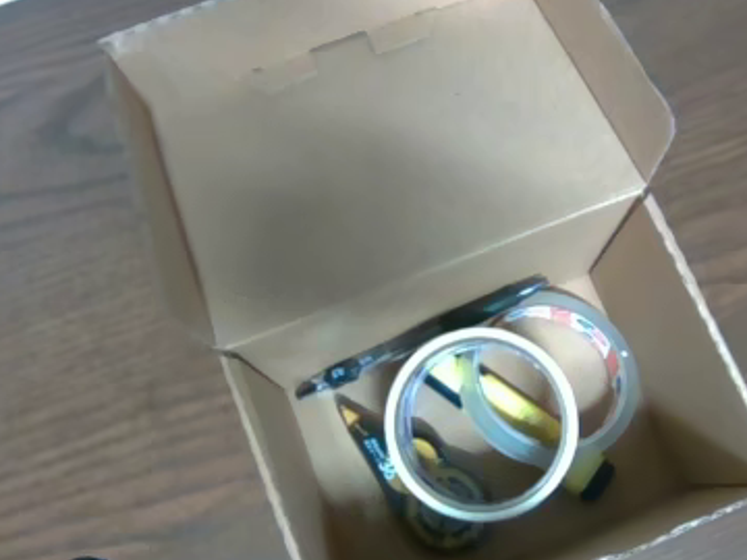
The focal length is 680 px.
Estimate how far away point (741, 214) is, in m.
0.388
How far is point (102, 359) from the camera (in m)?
0.373
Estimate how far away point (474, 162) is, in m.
0.289
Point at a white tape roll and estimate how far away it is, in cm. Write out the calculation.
Location: (469, 339)
Edge pixels: (384, 425), (577, 425)
Span in pixels = 577 − 384 = 193 px
True span ≈ 8.9 cm
Distance = focal length × true span ÷ span in pixels = 680 × 8.9 ÷ 193 = 31.4 cm
